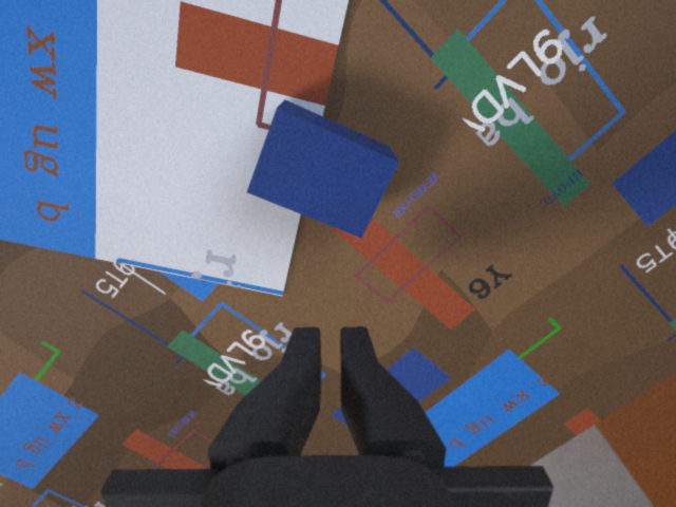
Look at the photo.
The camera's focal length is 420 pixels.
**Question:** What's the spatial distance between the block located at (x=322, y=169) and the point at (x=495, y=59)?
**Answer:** 0.074 meters

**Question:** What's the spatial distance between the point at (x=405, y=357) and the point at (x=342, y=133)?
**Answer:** 0.115 meters

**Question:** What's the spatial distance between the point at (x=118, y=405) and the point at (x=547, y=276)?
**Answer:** 0.215 meters

